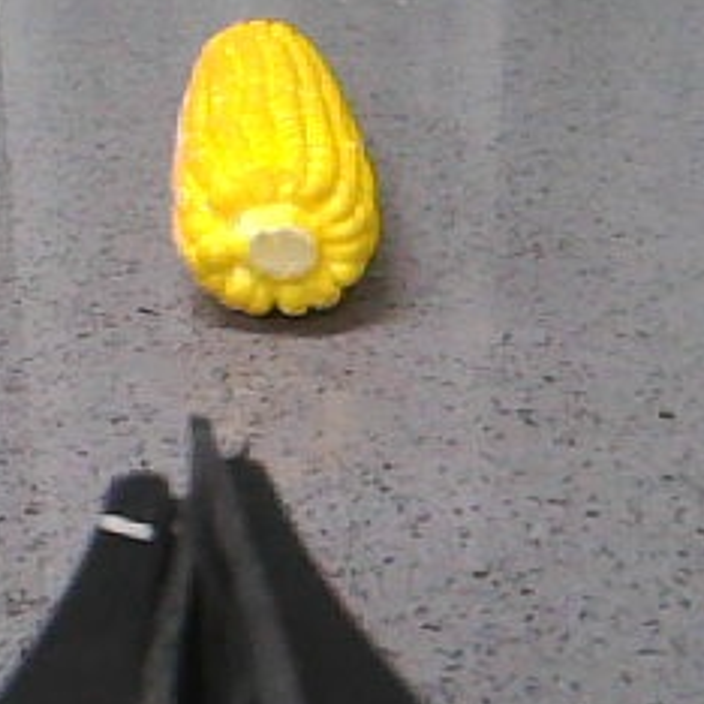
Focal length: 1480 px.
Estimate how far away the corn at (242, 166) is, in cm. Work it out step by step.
Real span: about 5.1 cm
Opposite edges: (172, 166), (374, 166)
Span in the image = 374 - 172 = 202 px
Distance from the camera = focal length * real span / span in the image = 1480 * 5.1 / 202 = 37.4 cm
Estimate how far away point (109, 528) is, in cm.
10.1
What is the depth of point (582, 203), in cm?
43.2
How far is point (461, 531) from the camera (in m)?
0.284
